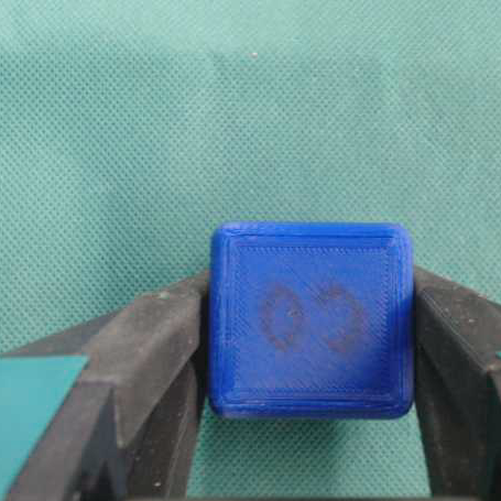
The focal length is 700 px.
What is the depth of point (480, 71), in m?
0.173
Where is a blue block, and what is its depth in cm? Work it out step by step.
Pixel: (312, 340)
Endpoints: (210, 320), (411, 320)
Size in pixels = 411 - 210 = 201 px
True size ≈ 3.8 cm
Depth = focal length · true size / size in pixels = 700 · 3.8 / 201 = 13.2 cm
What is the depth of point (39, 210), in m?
0.168
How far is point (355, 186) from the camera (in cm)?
17.0
